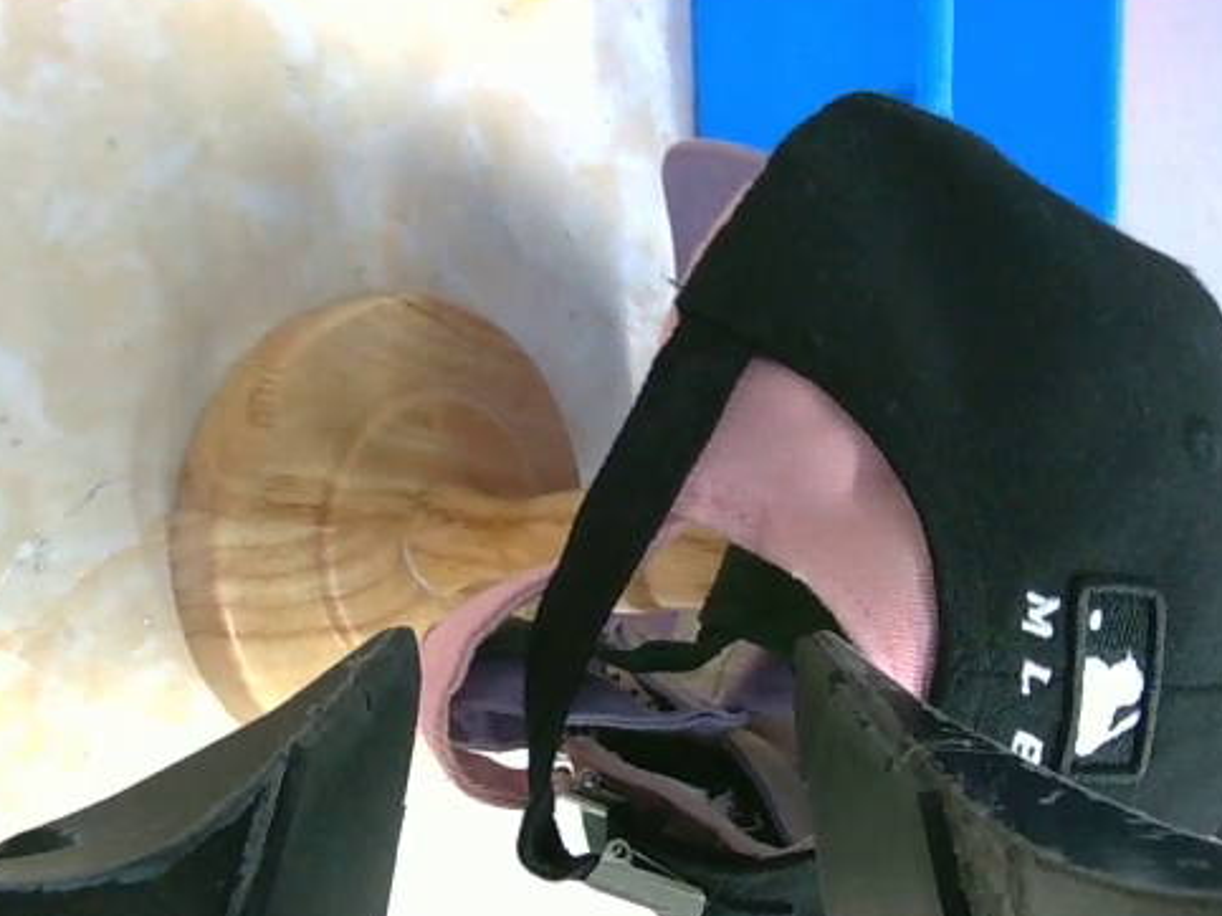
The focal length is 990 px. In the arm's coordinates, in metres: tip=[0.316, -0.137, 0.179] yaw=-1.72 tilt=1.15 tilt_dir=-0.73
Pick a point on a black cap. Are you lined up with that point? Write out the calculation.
Black cap: pixel (1043, 428)
Going straight down, the gripper lands at: (530, 649)
Error right in the image ≈ 0.049 m
Error up in the image ≈ 0.035 m
Image right, in the arm's axes = (cos(yaw), sin(yaw)) = (cos(-1.72), sin(-1.72)) = (-0.149, -0.989)
Image up, in the arm's axes = (-sin(yaw), cos(yaw)) = (0.989, -0.149)
Move = error right × image right + error up × image up = 0.049 × (-0.149, -0.989) + 0.035 × (0.989, -0.149) = (0.027, -0.054) m
New position = tip + move = (0.316, -0.137) + (0.027, -0.054) = (0.343, -0.191) m
Length of the move = √(0.027² + (-0.054)²) = 0.060 m
Lined up (within 0.02 m)? 0.060 ≥ 0.02, so no
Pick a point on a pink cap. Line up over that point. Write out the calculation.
Pink cap: pixel (856, 530)
Going straight down, the gripper lands at: (530, 649)
Error right in the image ≈ 0.030 m
Error up in the image ≈ 0.019 m
Image right, in the arm's axes = (cos(yaw), sin(yaw)) = (cos(-1.72), sin(-1.72)) = (-0.149, -0.989)
Image up, in the arm's axes = (-sin(yaw), cos(yaw)) = (0.989, -0.149)
Move = error right × image right + error up × image up = 0.030 × (-0.149, -0.989) + 0.019 × (0.989, -0.149) = (0.014, -0.033) m
New position = tip + move = (0.316, -0.137) + (0.014, -0.033) = (0.330, -0.170) m
Length of the move = √(0.014² + (-0.033)²) = 0.036 m
Already lined up (within 0.02 m)? 0.036 ≥ 0.02, so no
